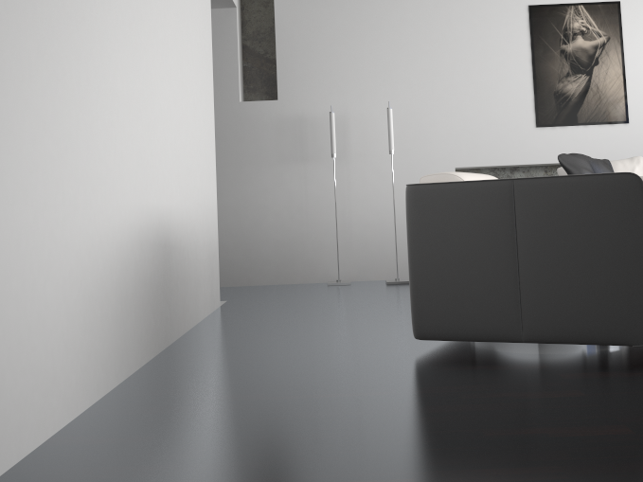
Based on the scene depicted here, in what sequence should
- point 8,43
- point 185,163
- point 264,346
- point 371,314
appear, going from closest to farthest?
point 8,43, point 264,346, point 185,163, point 371,314

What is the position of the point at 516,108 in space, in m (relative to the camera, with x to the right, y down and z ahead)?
(1.58, -1.07, 6.64)

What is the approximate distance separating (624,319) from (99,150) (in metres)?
1.91

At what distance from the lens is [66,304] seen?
244 cm

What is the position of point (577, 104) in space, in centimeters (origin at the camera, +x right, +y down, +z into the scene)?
(206, -110, 662)

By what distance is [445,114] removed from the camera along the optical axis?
21.8 feet

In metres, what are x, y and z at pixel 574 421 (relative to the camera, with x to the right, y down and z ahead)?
(0.65, 0.46, 2.20)

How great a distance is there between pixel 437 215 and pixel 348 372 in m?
0.71

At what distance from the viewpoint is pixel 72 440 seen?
2253 mm

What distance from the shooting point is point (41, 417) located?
7.33 feet

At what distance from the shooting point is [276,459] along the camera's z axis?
2.00 m

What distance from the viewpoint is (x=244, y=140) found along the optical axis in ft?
22.0

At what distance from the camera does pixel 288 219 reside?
22.1 feet

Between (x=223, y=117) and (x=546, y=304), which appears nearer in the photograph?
(x=546, y=304)

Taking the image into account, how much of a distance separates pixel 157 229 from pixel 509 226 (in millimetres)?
1493

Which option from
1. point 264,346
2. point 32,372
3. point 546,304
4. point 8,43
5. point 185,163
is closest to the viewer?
point 8,43

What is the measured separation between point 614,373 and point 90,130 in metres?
1.87

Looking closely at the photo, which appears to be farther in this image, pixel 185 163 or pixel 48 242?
pixel 185 163

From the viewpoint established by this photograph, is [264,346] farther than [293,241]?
No

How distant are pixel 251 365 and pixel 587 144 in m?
4.35

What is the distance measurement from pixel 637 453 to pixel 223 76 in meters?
5.33

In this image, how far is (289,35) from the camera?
6.67m

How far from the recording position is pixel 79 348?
2.54 m
